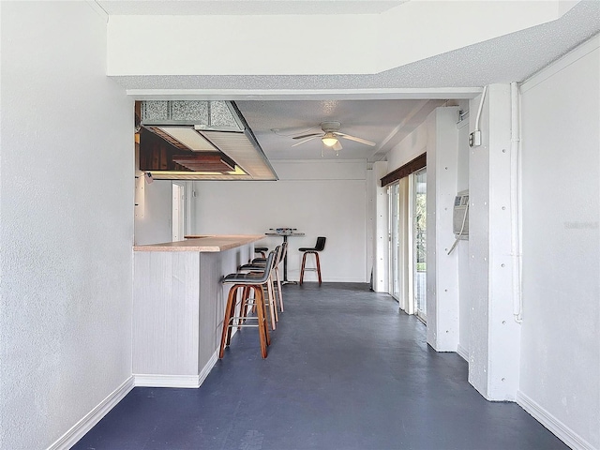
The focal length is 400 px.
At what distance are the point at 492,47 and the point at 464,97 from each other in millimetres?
782

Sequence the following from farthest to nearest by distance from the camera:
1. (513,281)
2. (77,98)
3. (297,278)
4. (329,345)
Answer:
1. (297,278)
2. (329,345)
3. (513,281)
4. (77,98)

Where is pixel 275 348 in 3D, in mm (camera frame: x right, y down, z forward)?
(-237, 1177, 3787)

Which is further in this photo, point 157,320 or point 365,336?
point 365,336

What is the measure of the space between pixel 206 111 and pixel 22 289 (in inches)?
74.2

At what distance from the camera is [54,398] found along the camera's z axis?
6.44 ft

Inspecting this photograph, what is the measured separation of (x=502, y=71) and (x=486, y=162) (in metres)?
0.59

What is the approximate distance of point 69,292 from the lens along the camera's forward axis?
2094mm

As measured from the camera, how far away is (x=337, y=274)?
830cm

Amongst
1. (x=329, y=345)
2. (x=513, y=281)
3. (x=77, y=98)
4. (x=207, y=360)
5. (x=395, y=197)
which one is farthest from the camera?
(x=395, y=197)

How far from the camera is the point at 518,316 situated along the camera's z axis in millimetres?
2645

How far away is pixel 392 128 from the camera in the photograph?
5375 millimetres

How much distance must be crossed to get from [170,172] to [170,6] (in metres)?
2.87

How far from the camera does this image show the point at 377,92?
9.04 feet

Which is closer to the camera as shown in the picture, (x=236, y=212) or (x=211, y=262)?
(x=211, y=262)

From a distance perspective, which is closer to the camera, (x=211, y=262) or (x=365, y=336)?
(x=211, y=262)

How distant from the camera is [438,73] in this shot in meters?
2.46

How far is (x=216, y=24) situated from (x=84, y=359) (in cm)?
212

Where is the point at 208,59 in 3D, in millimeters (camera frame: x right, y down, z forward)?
(-563, -1019, 2443)

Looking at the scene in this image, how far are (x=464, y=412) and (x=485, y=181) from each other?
1.53m

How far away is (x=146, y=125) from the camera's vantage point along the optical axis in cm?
317

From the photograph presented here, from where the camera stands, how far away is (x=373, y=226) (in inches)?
283

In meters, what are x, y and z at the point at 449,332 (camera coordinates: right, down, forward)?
(1.41, 1.01, 3.73)
